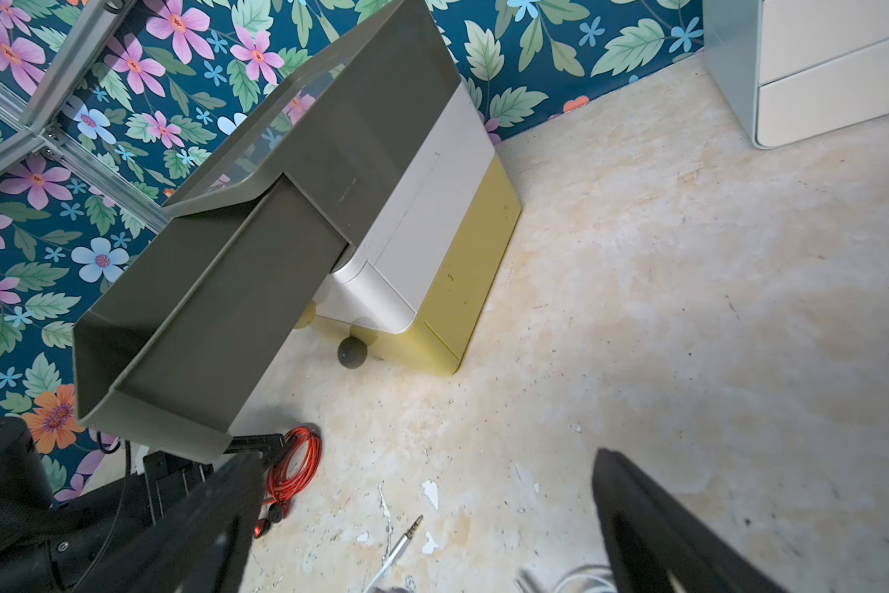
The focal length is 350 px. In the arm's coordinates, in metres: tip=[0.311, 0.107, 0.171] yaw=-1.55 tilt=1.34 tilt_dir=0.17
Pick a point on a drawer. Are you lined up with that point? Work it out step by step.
Drawer: pixel (804, 9)
Going straight down, the gripper lands at: (584, 580)
Offset right in the image ≈ 0.231 m
Offset up in the image ≈ 0.219 m
Image right, in the arm's axes = (cos(yaw), sin(yaw)) = (cos(-1.55), sin(-1.55)) = (0.021, -1.000)
Image up, in the arm's axes = (-sin(yaw), cos(yaw)) = (1.000, 0.021)
Move = offset right × image right + offset up × image up = 0.231 × (0.021, -1.000) + 0.219 × (1.000, 0.021) = (0.224, -0.226) m
New position = tip + move = (0.311, 0.107) + (0.224, -0.226) = (0.535, -0.119) m
Length of the move = √(0.224² + (-0.226)²) = 0.318 m
Lined up (within 0.02 m)? 0.318 ≥ 0.02, so no
